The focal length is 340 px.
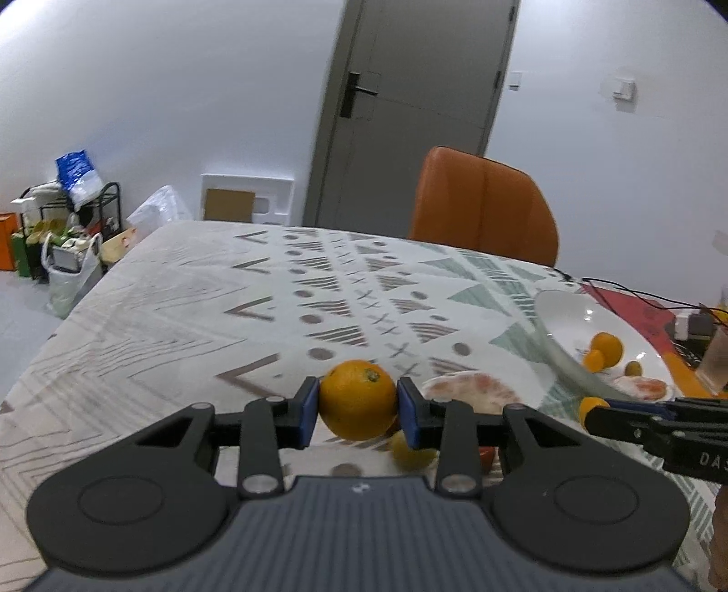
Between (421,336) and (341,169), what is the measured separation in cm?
146.3

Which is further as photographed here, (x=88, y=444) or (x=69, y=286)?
(x=69, y=286)

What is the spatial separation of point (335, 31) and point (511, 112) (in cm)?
95.1

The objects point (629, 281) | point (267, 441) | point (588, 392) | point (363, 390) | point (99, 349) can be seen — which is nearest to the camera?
point (267, 441)

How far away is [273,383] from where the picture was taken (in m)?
0.213

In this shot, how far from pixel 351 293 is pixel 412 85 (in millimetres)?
1517

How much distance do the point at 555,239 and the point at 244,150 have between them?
1371mm

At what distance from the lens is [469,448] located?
0.072 m

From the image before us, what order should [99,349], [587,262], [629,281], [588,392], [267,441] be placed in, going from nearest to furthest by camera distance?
1. [267,441]
2. [99,349]
3. [588,392]
4. [629,281]
5. [587,262]

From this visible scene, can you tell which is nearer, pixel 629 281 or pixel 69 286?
pixel 629 281

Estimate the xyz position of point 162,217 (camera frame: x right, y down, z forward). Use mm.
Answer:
(-878, -387, 1285)

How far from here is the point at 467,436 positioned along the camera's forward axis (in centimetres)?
7.8

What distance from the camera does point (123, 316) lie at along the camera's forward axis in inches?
9.16

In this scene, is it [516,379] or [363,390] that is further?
[516,379]

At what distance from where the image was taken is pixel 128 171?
1.318 meters

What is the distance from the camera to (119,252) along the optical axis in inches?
51.53

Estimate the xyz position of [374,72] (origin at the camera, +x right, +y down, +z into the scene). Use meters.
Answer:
(0.068, -1.100, 1.331)

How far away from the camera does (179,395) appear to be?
18.6 centimetres

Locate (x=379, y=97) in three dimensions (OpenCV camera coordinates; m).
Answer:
(0.090, -0.993, 1.405)

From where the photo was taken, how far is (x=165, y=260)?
1.079 ft

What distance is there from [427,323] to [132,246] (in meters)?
1.582

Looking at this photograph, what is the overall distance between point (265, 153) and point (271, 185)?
0.524 ft

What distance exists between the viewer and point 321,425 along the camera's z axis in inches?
7.86
